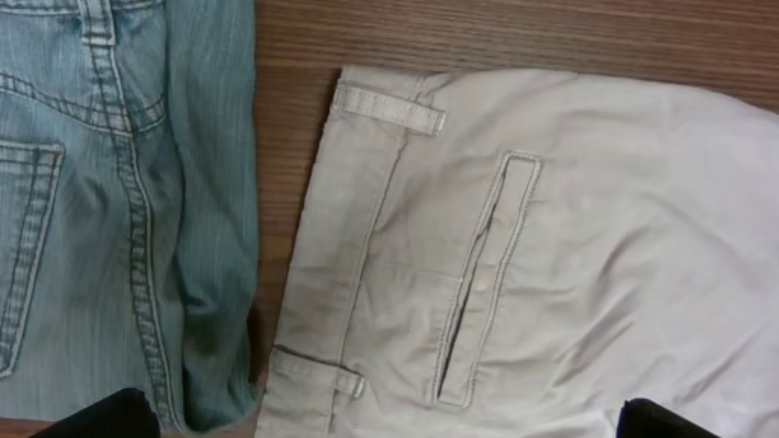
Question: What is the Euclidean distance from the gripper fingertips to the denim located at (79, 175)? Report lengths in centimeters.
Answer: 20.0

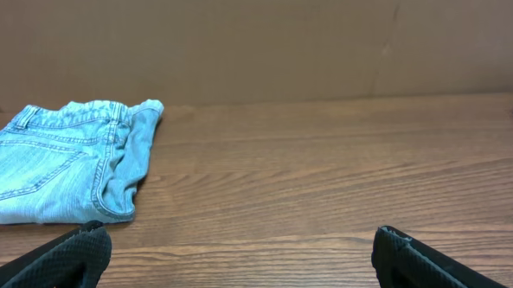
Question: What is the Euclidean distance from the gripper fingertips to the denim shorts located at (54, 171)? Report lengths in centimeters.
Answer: 34.3

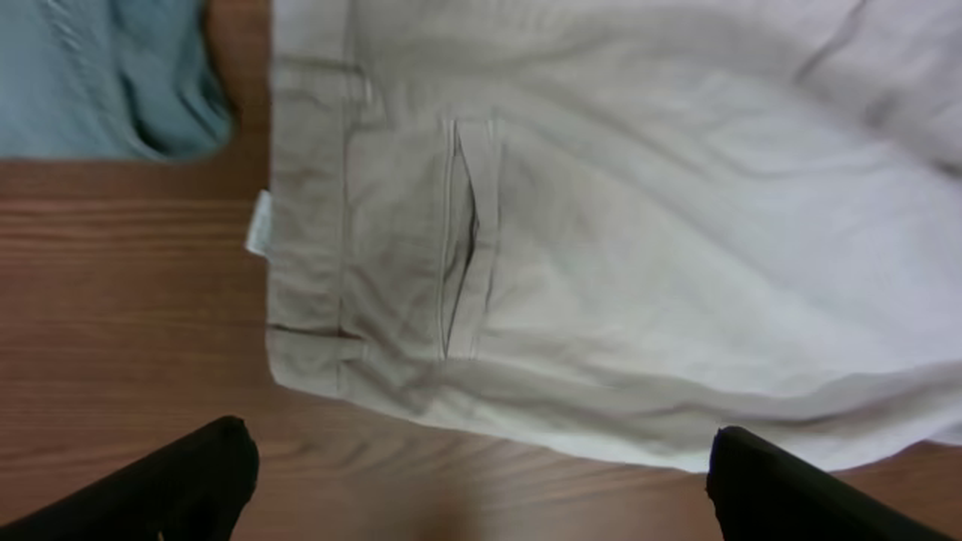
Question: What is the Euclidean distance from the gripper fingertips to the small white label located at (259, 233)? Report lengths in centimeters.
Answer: 21.9

